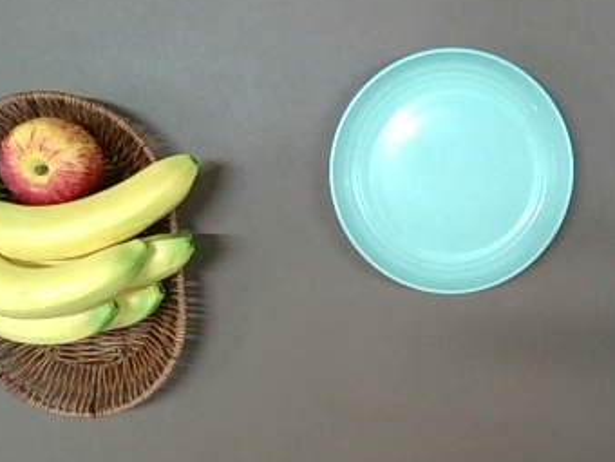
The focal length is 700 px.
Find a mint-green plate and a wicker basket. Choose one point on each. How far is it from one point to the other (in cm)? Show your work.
Mint-green plate: pixel (453, 145), depth ≈ 58.9 cm
Wicker basket: pixel (104, 375), depth ≈ 63.3 cm
Gap across the image ≈ 37.1 cm
Depth gap = 63.3 - 58.9 = 4.4 cm
Straight-line distance = √(gap across the image² + depth gap²) = √(37.1² + 4.4²) = 37.4 cm
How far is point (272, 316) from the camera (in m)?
0.628
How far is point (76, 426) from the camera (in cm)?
65.8
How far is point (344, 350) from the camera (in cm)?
63.3
